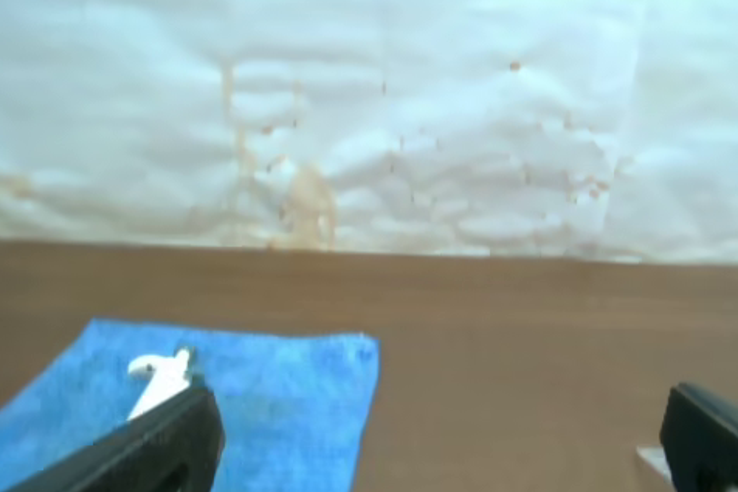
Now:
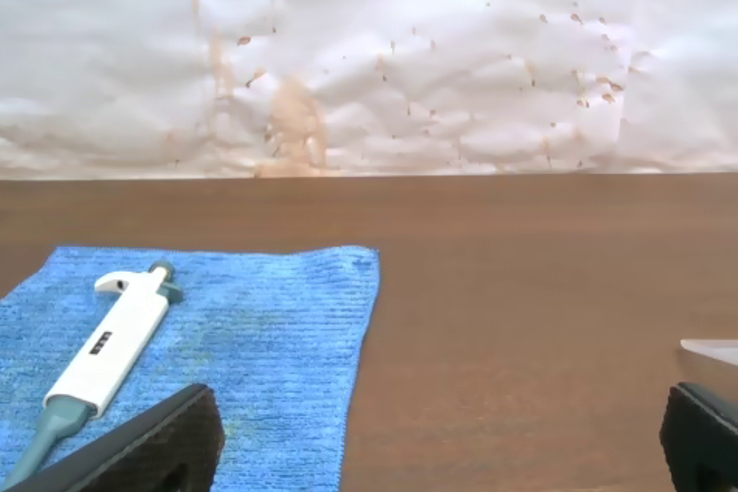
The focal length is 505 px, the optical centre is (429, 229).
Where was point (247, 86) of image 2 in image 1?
[267, 170]
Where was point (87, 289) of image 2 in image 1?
[118, 366]
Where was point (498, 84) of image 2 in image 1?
[495, 179]
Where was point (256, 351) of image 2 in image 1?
[268, 440]
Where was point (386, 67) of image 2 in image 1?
[395, 160]
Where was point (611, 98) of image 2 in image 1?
[597, 195]
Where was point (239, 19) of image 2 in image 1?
[264, 113]
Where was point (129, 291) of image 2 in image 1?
[157, 375]
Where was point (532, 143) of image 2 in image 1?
[524, 231]
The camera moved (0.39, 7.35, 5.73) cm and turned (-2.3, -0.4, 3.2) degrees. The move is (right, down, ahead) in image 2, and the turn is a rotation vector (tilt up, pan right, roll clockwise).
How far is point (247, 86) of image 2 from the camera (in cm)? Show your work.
Match in image 1: (267, 170)
Lens distortion: small
Without the rotation = (267, 170) rotated by (2.3, 0.4, -3.2) degrees = (266, 159)
Disparity in y = 159 - 86 = 73 px
Pixels from centre = 159 - 229 = -70 px
Depth = (focal length · move down - pixels from centre · move ahead) / disparity = (505 · 7.35 - (-70) · 5.73) / 73 = (3711.75 - (-401.1)) / 73 = 4112.85 / 73 = 56.3 cm
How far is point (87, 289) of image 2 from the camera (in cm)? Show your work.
Match in image 1: (118, 366)
Lens distortion: small
Without the rotation = (118, 366) rotated by (2.3, 0.4, -3.2) degrees = (134, 361)
Disparity in y = 361 - 289 = 72 px
Pixels from centre = 361 - 229 = 132 px
Depth = (focal length · move down - pixels from centre · move ahead) / disparity = (505 · 7.35 - 132 · 5.73) / 72 = (3711.75 - 756.36) / 72 = 2955.39 / 72 = 41.0 cm
